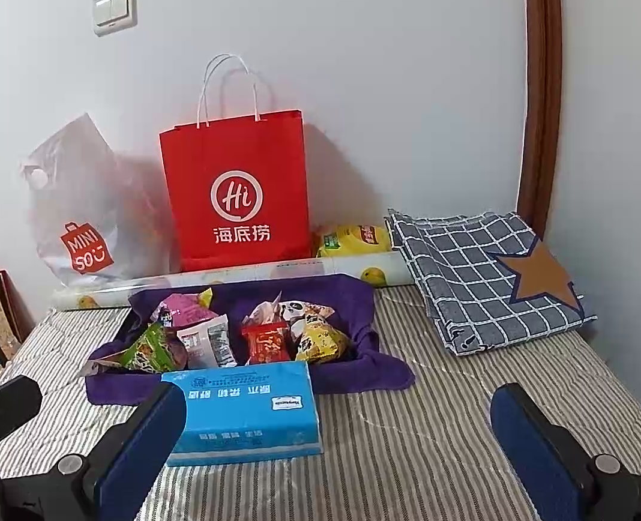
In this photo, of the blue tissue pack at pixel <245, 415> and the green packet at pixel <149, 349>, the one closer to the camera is the blue tissue pack.
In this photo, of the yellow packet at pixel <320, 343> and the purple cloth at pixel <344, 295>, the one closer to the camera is the yellow packet.
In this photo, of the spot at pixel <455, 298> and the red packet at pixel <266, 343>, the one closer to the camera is the red packet at pixel <266, 343>.
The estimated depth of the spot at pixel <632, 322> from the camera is 42.3 cm.
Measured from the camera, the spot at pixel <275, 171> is 55.3 cm away.
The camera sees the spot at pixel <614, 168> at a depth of 44.7 cm.
